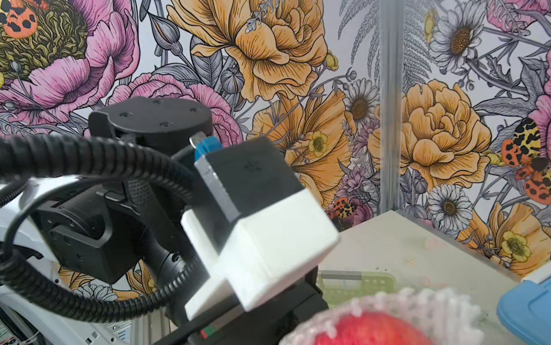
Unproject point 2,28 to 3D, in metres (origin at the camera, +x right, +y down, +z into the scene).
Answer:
(-0.446, -0.215, 0.512)

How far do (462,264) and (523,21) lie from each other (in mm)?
446

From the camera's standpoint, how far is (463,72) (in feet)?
2.132

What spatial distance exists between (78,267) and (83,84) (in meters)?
0.463

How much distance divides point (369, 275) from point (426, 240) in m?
0.273

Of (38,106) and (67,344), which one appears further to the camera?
(38,106)

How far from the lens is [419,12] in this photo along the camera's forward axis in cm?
71.9

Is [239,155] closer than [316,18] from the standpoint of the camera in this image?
Yes

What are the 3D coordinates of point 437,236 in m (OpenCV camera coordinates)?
(0.434, 0.163, 0.767)

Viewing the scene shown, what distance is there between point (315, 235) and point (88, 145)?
0.075 metres

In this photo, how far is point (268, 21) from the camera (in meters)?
0.675

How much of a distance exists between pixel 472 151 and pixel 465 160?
2.6 centimetres

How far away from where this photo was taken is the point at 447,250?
2.277ft

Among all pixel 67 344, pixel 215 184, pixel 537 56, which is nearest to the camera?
pixel 215 184

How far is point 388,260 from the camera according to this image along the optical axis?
701 mm

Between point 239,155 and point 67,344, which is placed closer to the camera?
point 239,155

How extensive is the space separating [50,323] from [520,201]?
84.1cm

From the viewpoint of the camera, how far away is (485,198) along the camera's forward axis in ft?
2.163

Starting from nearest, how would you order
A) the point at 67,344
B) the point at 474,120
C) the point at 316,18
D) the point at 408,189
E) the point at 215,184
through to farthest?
1. the point at 215,184
2. the point at 67,344
3. the point at 474,120
4. the point at 316,18
5. the point at 408,189

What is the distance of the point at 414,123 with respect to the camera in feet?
2.617

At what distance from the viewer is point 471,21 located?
61.7 centimetres

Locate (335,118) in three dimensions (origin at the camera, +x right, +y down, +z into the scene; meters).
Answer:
(0.156, -0.125, 0.792)

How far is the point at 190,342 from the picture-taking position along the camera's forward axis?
136 millimetres
